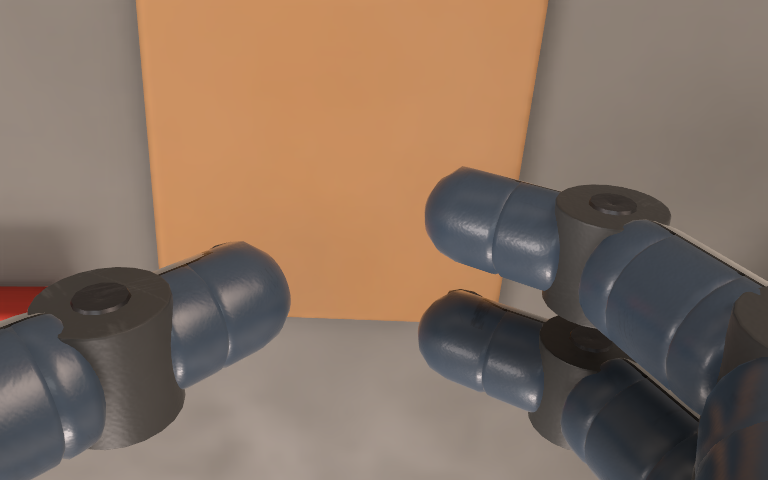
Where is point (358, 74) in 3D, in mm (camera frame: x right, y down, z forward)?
(-6, -38, 162)

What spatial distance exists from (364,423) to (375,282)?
53mm

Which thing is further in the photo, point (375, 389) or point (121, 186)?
point (375, 389)

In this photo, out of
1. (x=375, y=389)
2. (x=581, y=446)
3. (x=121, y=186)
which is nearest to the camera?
(x=581, y=446)

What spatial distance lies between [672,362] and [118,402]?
70 mm

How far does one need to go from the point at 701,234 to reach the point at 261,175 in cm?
11.6

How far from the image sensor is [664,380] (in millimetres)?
88

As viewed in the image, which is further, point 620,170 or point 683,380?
point 620,170

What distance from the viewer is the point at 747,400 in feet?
0.219

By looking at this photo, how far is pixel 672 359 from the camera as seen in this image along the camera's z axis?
0.083 metres

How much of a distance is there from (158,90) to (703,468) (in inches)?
5.39

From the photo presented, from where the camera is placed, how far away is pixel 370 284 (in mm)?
187

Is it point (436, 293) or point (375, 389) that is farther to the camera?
point (375, 389)

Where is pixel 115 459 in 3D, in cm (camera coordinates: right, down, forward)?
(-8.2, 6.7, 21.8)

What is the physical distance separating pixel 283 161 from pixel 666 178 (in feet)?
0.317

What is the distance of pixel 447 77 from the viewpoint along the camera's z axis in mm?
163

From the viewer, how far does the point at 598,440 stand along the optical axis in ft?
0.330

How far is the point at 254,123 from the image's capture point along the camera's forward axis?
0.166m

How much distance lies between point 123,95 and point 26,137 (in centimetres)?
2.7

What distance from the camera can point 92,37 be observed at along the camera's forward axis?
0.161 meters

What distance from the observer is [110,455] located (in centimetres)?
21.7

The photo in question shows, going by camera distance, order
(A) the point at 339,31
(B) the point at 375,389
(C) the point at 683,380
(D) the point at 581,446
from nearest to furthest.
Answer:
(C) the point at 683,380 → (D) the point at 581,446 → (A) the point at 339,31 → (B) the point at 375,389

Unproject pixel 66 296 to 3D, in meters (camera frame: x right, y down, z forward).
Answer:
(-0.043, 0.008, 0.097)
